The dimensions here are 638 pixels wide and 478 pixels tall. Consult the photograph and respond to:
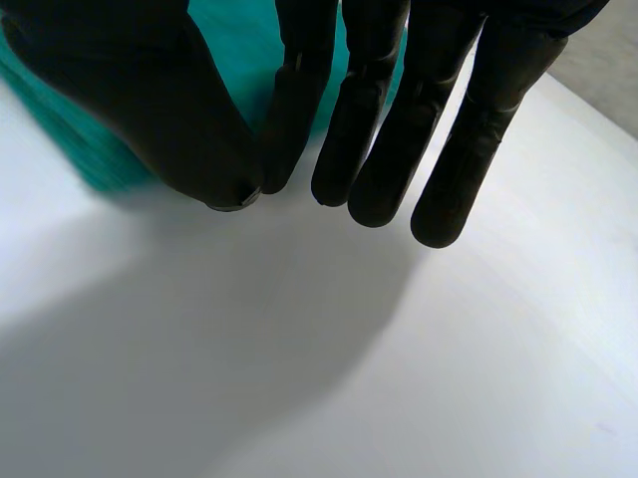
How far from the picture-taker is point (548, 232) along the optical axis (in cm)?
23.4

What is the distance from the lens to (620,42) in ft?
1.740

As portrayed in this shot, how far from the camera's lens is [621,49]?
532 millimetres

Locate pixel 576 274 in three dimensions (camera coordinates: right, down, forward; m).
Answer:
(0.146, 0.022, 0.218)

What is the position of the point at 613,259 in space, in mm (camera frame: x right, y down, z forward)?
(191, 15, 250)

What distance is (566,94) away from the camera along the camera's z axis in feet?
1.805

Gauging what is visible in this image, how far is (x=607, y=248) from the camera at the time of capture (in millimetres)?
255

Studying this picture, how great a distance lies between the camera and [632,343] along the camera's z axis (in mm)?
202

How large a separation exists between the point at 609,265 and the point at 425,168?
13.5cm

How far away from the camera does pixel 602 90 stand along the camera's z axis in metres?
0.560

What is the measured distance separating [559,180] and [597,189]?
58mm

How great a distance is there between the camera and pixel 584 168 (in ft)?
1.135

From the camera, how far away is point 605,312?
0.208m

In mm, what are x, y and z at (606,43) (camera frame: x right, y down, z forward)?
(403, -267, 539)
